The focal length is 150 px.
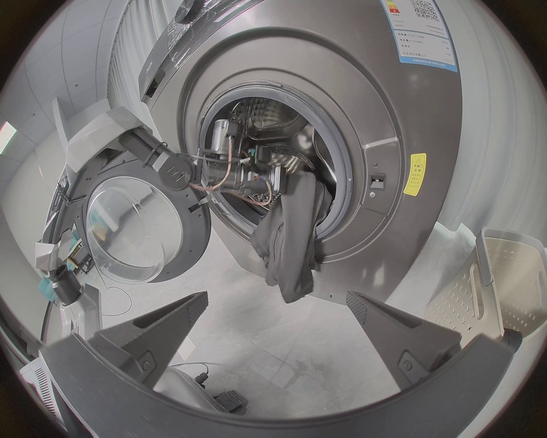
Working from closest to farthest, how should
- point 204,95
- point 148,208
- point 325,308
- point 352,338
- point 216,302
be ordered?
point 204,95 → point 148,208 → point 352,338 → point 325,308 → point 216,302

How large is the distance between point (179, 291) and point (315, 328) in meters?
0.718

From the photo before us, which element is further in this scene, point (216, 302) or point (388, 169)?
point (216, 302)

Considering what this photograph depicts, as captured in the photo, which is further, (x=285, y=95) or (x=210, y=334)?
(x=210, y=334)

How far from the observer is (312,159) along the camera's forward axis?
47.8 centimetres

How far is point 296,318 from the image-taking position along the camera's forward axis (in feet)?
1.539

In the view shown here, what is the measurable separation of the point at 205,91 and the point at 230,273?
72.6cm

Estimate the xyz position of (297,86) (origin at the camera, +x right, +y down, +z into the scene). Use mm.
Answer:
(28, -159, 141)

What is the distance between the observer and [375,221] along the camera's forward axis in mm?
205

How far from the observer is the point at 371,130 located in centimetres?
13.6

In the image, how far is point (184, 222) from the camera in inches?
14.77

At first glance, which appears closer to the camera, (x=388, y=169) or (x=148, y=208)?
(x=388, y=169)

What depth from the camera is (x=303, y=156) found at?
49.0cm

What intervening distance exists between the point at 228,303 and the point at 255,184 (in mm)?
569

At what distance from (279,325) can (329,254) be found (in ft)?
1.174

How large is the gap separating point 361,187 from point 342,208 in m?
0.047

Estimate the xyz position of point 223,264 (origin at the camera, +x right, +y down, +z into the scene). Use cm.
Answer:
(-28.0, 25.0, 76.8)

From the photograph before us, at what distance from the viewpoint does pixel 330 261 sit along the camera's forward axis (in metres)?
0.316

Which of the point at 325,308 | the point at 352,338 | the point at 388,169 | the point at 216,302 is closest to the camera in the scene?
the point at 388,169

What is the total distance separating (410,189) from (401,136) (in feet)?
0.221

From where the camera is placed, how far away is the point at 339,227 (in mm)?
252

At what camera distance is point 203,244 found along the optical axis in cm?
43.2

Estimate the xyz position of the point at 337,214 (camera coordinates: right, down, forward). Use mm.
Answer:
(103, -8, 232)
